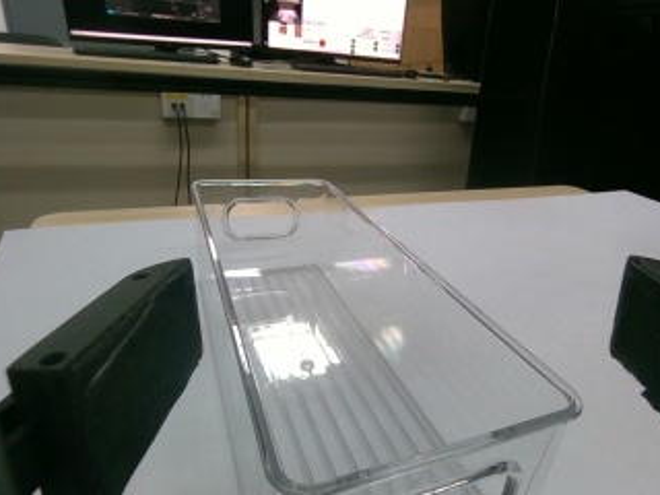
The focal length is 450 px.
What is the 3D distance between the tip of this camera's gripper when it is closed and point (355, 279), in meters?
0.194

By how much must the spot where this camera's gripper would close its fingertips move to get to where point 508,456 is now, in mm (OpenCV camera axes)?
(36, 55, 17)

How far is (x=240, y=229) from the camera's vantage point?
0.347 meters

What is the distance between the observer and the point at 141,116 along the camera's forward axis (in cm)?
138.8

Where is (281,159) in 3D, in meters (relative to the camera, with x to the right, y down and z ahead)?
(-0.177, -0.324, 1.674)

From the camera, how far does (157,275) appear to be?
3.39 inches

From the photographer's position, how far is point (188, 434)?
220mm

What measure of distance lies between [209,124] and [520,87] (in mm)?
1034

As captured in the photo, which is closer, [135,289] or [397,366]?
[135,289]

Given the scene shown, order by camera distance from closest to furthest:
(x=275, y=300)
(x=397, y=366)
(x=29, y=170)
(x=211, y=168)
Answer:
(x=397, y=366)
(x=275, y=300)
(x=29, y=170)
(x=211, y=168)

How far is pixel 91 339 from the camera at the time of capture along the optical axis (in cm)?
6.5

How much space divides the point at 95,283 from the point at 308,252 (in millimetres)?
156

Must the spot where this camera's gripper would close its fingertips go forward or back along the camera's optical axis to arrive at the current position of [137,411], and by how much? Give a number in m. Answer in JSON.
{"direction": "back", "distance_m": 0.039}

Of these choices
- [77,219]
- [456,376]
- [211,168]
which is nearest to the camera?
[456,376]

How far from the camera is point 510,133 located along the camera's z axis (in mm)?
1497

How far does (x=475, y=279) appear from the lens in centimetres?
37.6

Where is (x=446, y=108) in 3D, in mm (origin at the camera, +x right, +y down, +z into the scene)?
(501, -597, 1886)

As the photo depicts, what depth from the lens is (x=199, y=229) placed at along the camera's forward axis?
0.286 metres

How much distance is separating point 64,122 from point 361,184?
1047 millimetres

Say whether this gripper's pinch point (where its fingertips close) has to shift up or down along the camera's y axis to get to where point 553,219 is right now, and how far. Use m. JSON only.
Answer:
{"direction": "up", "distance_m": 0.041}

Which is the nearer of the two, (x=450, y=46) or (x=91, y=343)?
(x=91, y=343)

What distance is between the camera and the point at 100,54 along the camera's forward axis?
1.493 metres

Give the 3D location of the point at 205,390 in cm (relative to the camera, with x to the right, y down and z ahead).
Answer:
(-6.7, 7.8, 24.7)

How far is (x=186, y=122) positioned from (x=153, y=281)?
1.487 m

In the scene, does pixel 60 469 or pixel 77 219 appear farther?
pixel 77 219

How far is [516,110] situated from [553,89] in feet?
0.460

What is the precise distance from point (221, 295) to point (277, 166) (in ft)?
5.049
